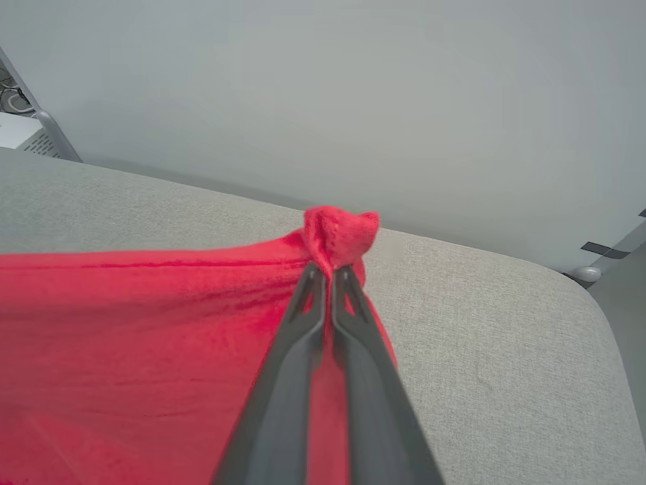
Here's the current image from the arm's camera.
Quick one: depth of point (184, 232)?
A. 4.7 centimeters
B. 38.3 centimeters
C. 9.5 centimeters
D. 19.1 centimeters

B

Looking at this photo, what's the depth of point (427, 316)?
A. 34.3 centimeters
B. 22.5 centimeters

A

Estimate the camera's range to point (636, 93).
A. 34.2 centimeters
B. 330.3 centimeters
C. 155.2 centimeters
D. 72.9 centimeters

A

Please report the distance between the lens and point (509, 44).
A. 35.0 centimeters
B. 18.0 centimeters

A

What depth does the camera see point (391, 316) at?
A. 63.4 centimeters
B. 18.0 centimeters
C. 119.1 centimeters
D. 33.8 centimeters

D

In this picture, how far from the camera is point (124, 48)?
A. 26.3 centimeters
B. 51.7 centimeters
C. 36.9 centimeters
D. 18.8 centimeters

B

